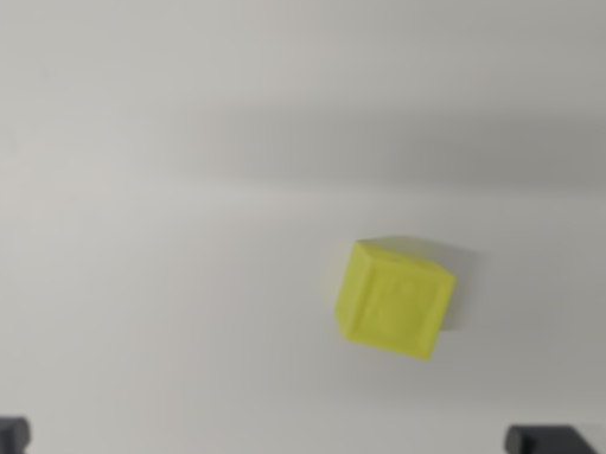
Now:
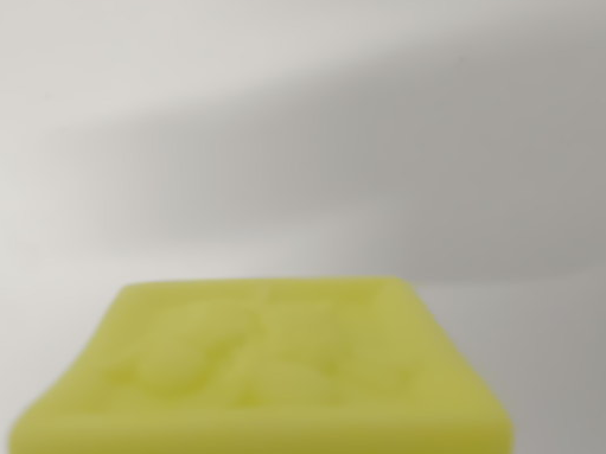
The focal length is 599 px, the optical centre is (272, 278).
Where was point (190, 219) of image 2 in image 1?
[351, 243]
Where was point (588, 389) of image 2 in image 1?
[519, 380]
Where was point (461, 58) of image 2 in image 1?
[500, 203]
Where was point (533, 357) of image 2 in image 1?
[496, 356]
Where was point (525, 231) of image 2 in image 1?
[509, 291]
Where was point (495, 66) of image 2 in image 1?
[514, 211]
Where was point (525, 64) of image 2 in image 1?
[528, 213]
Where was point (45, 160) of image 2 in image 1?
[292, 197]
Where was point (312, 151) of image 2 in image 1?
[420, 226]
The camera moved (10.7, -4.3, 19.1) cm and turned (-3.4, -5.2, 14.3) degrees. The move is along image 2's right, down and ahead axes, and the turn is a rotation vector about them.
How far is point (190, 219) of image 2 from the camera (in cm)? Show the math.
In image 1: (351, 243)
Lens distortion: small
Without the rotation = (351, 243) rotated by (3.4, 5.2, -14.3) degrees = (391, 181)
Disparity in x = 391 - 190 = 201 px
Pixels from centre = 391 - 272 = 119 px
Depth = (focal length × move right - pixels from centre × move ahead) / disparity = (599 × 10.7 - 119 × 19.1) / 201 = (6409.3 - 2272.9) / 201 = 4136.4 / 201 = 20.6 cm
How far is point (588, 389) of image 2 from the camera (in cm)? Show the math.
In image 1: (519, 380)
Lens distortion: small
Without the rotation = (519, 380) rotated by (3.4, 5.2, -14.3) degrees = (597, 274)
Disparity in y = 274 - 389 = -115 px
Pixels from centre = 274 - 278 = -4 px
Depth = (focal length × move down - pixels from centre × move ahead) / disparity = (599 × (-4.3) - (-4) × 19.1) / (-115) = (-2575.7 - (-76.4)) / (-115) = -2499.3 / (-115) = 21.7 cm
